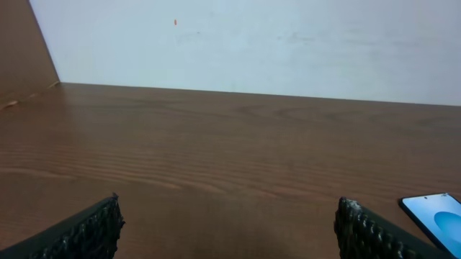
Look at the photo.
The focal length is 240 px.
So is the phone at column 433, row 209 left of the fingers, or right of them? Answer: right
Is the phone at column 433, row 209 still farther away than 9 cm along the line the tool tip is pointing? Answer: yes
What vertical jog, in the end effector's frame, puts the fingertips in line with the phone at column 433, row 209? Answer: down: 14.6 cm
